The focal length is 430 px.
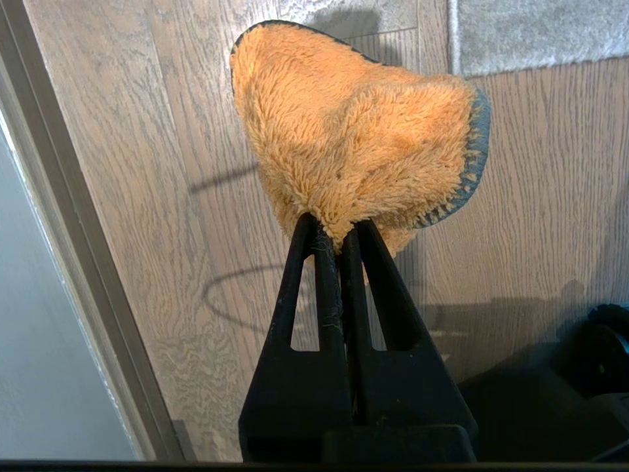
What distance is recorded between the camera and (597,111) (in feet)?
1.445

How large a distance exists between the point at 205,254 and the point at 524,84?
38.4 cm

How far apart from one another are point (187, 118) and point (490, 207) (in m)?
0.341

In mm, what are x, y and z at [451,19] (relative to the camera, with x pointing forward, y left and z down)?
(405, -126, -201)

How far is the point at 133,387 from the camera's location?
1.706 ft

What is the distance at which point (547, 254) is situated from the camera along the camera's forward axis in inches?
19.83

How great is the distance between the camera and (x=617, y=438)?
329 millimetres

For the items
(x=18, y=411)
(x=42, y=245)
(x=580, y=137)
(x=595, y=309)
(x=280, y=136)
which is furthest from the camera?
(x=595, y=309)

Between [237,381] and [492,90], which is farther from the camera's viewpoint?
[237,381]

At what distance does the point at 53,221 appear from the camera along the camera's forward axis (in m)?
0.414

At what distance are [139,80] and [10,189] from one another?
0.159m

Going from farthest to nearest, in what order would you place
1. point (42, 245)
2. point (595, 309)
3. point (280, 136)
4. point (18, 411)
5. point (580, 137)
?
point (595, 309), point (580, 137), point (42, 245), point (18, 411), point (280, 136)

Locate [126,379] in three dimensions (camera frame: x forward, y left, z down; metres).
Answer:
(0.506, 0.229, 0.175)

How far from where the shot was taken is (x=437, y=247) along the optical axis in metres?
0.501

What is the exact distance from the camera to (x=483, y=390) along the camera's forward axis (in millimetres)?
529

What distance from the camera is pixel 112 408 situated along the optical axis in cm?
49.5

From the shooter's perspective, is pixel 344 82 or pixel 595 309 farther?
pixel 595 309

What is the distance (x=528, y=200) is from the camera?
1.569ft

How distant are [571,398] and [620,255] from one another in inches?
7.77

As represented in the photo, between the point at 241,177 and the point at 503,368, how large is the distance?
41.7cm

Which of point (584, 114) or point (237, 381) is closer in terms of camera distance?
point (584, 114)

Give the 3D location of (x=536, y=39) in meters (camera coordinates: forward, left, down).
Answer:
(0.406, -0.205, -0.183)

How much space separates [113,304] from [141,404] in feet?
0.462
